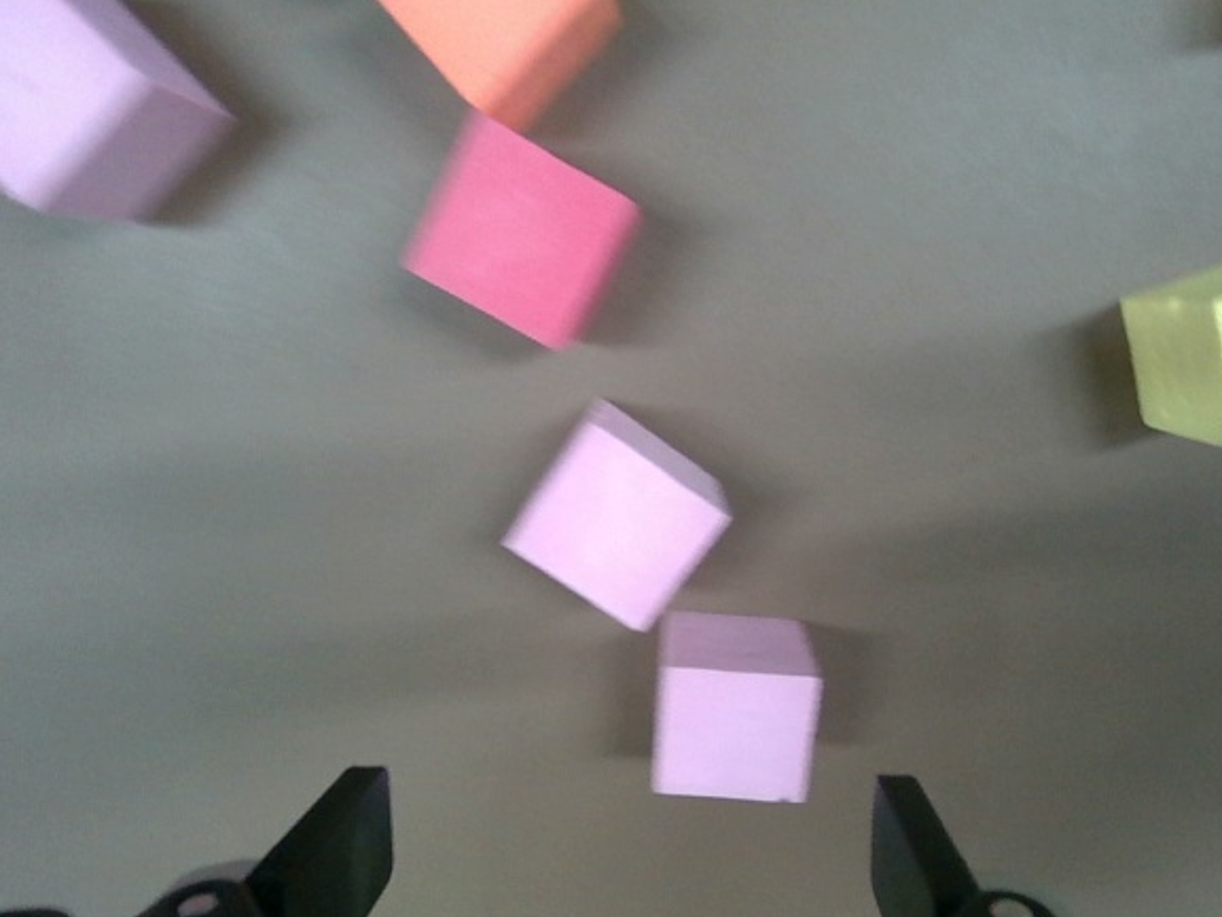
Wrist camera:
To pick up the pale pink cube @ (742, 687), how wide is it across? -> 0.067 m
the depth at the orange block @ (511, 47)? -> 0.269 m
What's the depth of the pale pink cube @ (742, 687) in this frame? -> 0.332 m
Guess how far the pink block @ (623, 517) is from the lens. -> 0.313 m
